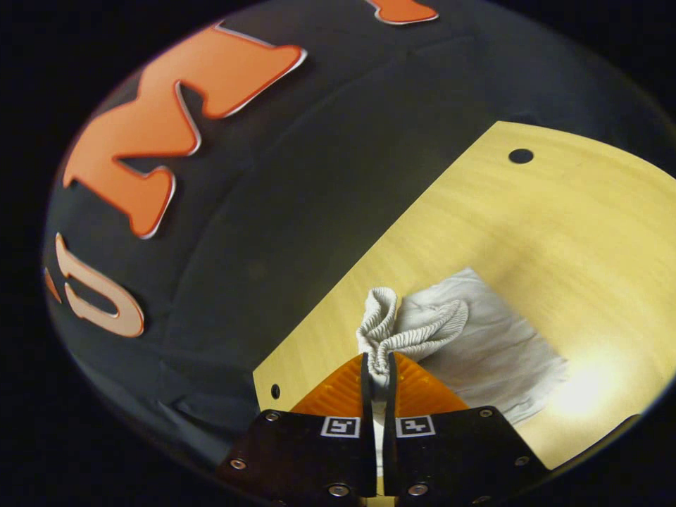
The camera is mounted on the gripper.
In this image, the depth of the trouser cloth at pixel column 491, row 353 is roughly 17.8 centimeters.
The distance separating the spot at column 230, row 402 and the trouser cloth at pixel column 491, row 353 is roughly 73.9 centimeters.
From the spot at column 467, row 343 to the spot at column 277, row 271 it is 33.1 centimeters.
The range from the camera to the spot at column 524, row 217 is 22.3 centimeters.
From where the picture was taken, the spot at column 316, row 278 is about 43.2 centimeters away.
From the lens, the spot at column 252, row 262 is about 37.7 centimeters away.
